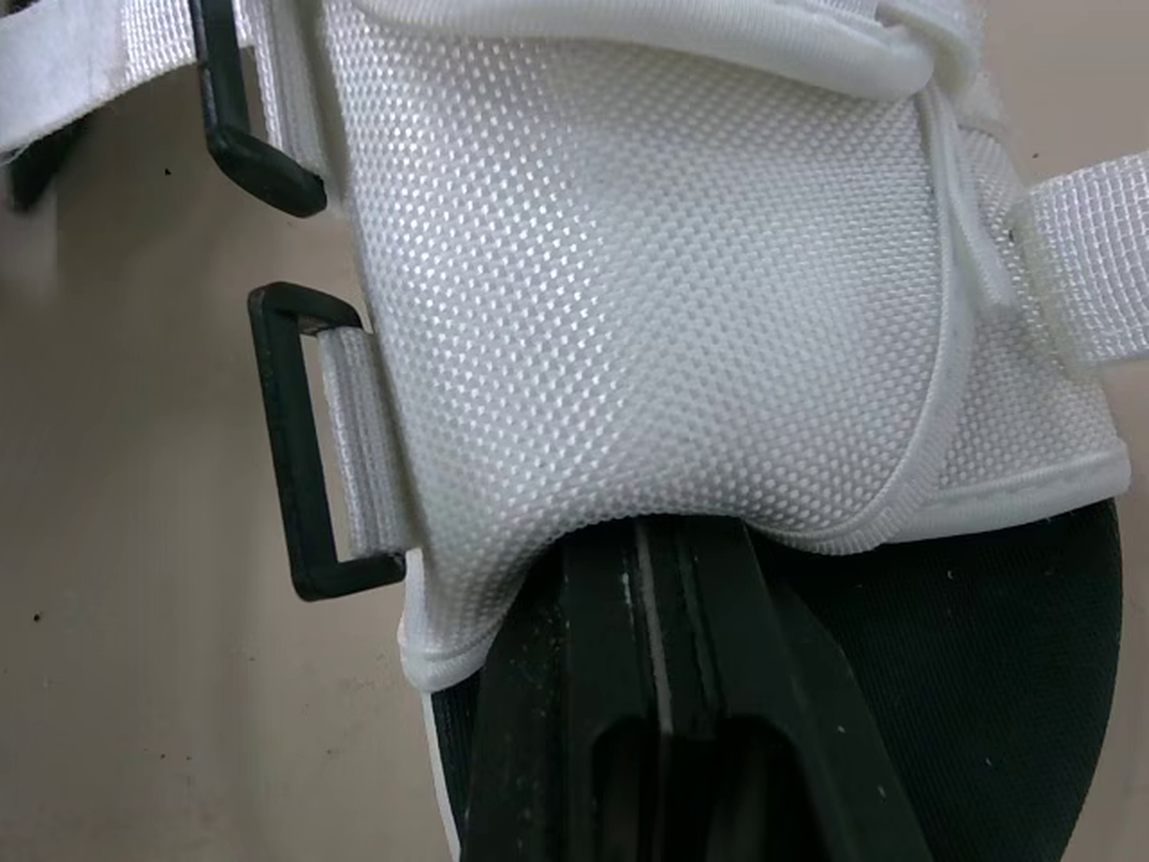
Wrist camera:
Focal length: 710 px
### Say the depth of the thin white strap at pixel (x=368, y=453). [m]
0.072

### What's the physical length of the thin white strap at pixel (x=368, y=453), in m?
0.024

